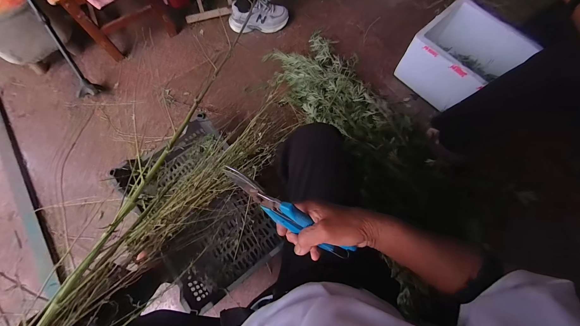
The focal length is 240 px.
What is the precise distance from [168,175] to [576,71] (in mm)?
1132

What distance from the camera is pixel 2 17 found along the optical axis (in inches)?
28.20

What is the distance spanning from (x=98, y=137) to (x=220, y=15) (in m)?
0.656

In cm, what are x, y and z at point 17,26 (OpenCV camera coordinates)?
(-83.8, -42.1, 75.1)

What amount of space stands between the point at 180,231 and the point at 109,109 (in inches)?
21.56

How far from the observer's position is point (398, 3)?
37.16 inches

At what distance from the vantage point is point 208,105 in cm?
90.3

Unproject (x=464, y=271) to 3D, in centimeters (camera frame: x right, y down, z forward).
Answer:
(48.0, 29.9, 67.2)

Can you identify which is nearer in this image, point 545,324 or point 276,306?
point 545,324

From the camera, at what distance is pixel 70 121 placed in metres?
0.852

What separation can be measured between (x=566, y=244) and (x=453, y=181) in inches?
11.03

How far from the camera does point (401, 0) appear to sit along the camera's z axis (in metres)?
0.946

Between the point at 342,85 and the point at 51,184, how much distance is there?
99.7 cm

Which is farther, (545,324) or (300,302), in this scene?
(300,302)

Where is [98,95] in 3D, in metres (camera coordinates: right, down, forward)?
(-0.680, -0.239, 0.868)

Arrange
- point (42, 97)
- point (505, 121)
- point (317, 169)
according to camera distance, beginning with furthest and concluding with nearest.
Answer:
1. point (42, 97)
2. point (505, 121)
3. point (317, 169)

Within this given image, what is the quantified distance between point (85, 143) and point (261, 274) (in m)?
0.745

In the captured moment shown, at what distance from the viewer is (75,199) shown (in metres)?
0.747

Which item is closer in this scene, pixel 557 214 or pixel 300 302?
pixel 300 302

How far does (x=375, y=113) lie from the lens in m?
0.766

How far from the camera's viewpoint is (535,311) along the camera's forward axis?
21.2 cm

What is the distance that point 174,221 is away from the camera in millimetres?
658

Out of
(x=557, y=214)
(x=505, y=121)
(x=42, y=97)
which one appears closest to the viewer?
(x=557, y=214)
